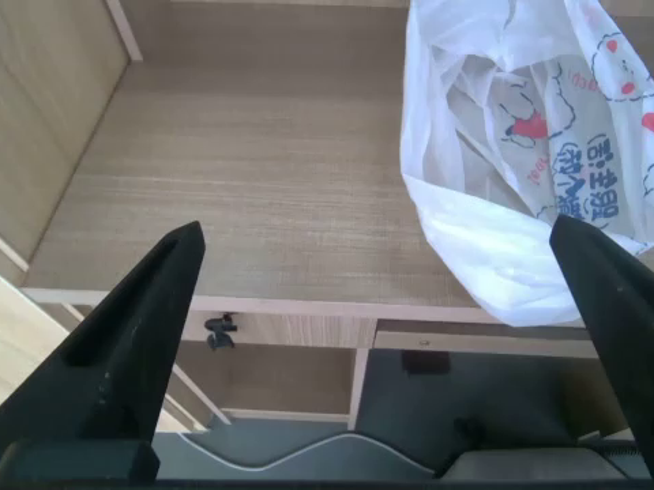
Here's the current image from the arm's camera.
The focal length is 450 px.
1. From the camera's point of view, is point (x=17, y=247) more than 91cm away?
no
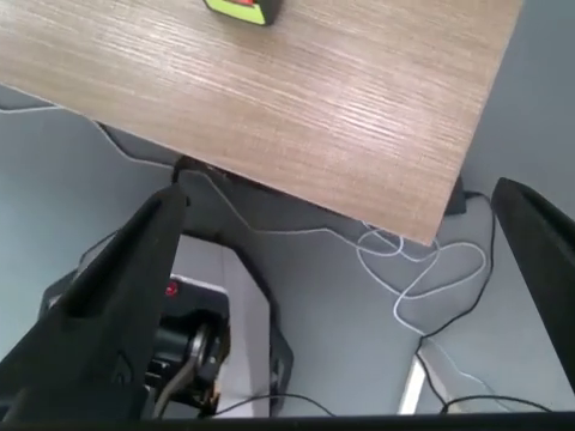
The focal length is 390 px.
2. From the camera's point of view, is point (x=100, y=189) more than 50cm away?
yes
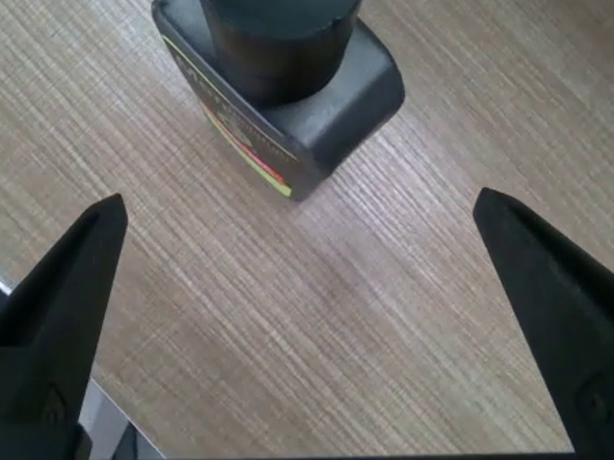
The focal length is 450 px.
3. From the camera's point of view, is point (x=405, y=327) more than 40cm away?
no
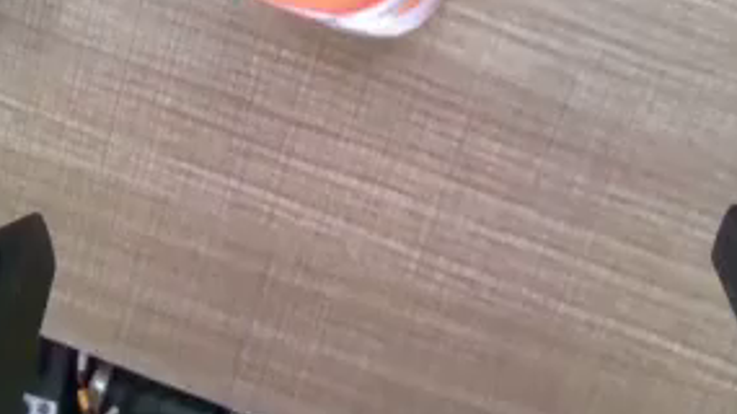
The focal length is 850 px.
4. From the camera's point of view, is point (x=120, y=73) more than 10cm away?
yes
